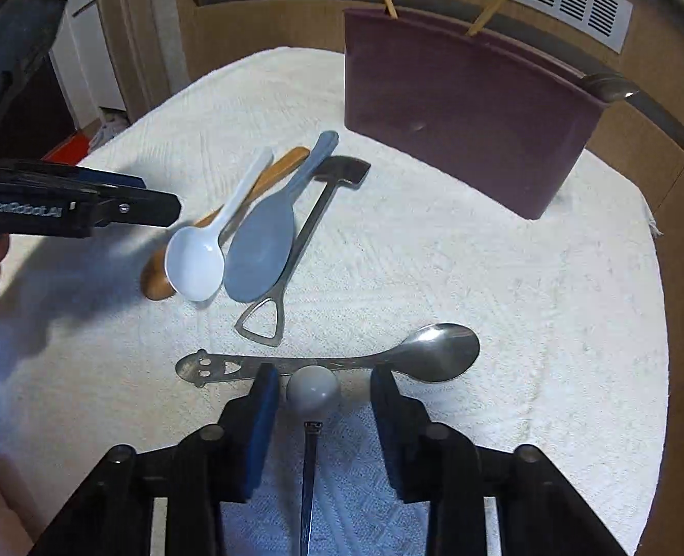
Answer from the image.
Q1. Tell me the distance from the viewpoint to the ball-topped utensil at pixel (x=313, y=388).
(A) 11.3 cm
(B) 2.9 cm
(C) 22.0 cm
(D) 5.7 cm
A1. A

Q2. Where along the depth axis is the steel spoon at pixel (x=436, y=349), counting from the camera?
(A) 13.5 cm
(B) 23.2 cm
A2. A

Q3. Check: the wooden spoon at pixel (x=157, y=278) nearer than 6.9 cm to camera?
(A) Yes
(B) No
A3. B

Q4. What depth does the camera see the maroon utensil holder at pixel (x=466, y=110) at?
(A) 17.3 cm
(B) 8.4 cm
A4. A

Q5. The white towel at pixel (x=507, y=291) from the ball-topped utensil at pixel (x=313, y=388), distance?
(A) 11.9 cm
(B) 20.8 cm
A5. A

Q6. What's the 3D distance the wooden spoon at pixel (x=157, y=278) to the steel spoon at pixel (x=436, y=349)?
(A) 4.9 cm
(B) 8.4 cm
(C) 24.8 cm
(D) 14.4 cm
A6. D

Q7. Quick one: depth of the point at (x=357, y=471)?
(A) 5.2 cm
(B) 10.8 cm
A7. B

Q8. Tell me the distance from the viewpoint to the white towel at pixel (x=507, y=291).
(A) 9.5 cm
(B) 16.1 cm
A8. B

